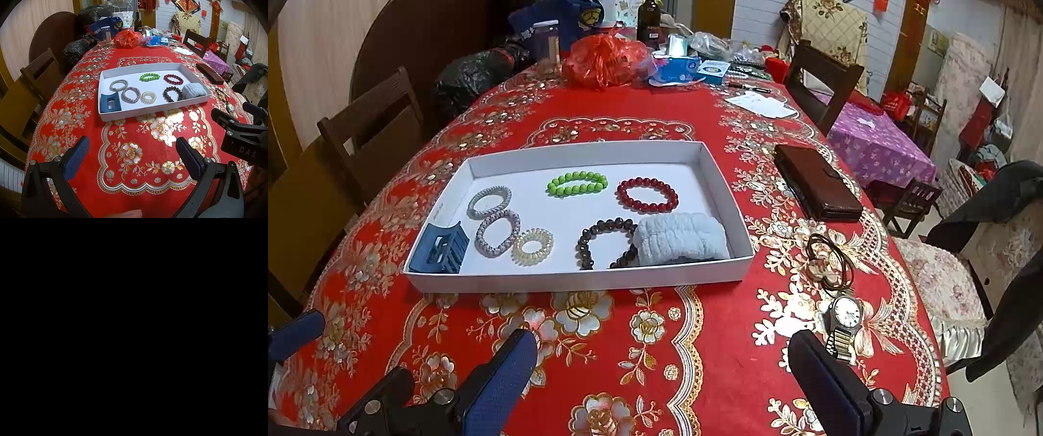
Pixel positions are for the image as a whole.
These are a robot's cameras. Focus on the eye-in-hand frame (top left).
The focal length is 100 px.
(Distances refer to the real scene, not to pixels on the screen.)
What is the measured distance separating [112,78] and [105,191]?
1.176 feet

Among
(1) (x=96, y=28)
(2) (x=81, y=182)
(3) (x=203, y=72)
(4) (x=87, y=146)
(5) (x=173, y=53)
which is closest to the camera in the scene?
(4) (x=87, y=146)

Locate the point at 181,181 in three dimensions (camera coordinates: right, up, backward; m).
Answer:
(0.097, -0.140, -0.151)

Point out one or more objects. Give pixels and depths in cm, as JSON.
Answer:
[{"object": "red worktop", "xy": [142, 167], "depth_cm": 17.9}]

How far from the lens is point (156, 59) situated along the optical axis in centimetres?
47.8

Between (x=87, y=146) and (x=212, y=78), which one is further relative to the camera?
(x=212, y=78)

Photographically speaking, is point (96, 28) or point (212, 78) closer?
point (212, 78)

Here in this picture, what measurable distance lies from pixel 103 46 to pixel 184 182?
950 millimetres

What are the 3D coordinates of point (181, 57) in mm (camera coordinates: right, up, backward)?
(292, 308, -510)

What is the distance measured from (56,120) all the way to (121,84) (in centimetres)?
24.9

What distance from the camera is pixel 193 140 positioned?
0.672 feet

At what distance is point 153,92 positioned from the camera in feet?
0.977

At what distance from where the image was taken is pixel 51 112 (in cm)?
28.4

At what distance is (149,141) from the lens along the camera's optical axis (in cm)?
21.5

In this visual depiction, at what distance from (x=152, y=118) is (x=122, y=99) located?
105mm

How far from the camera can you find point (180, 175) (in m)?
0.160

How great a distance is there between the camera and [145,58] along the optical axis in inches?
19.43

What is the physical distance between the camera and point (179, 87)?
32.3 centimetres
